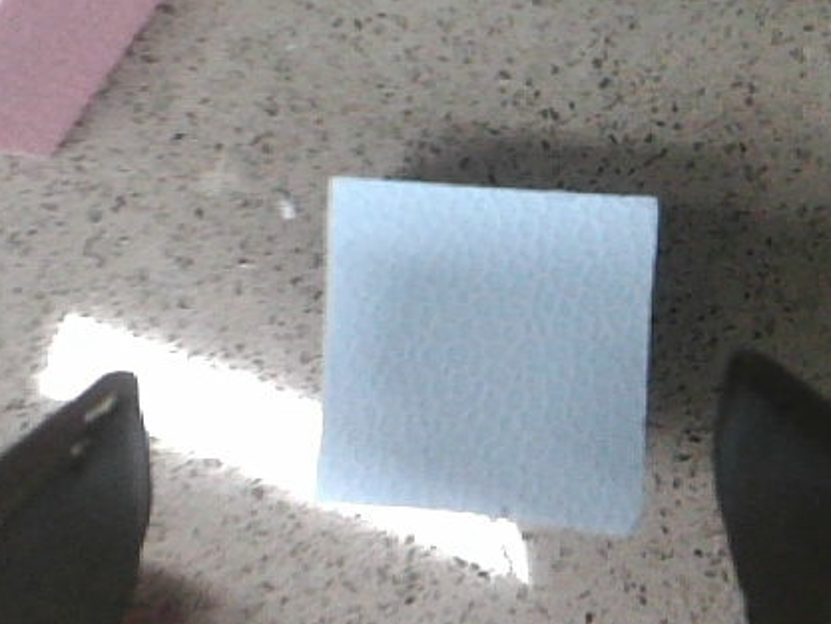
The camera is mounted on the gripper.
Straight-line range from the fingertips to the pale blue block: 2 inches.
